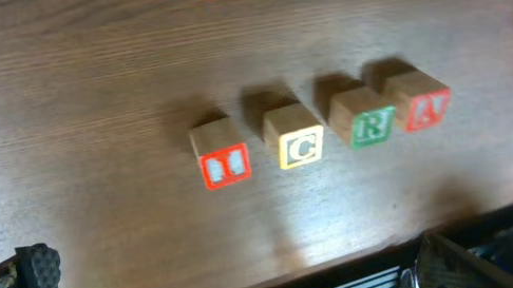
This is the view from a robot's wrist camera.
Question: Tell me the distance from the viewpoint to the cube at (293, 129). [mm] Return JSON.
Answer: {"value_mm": 216}

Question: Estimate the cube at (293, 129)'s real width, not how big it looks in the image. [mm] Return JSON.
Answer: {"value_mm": 40}

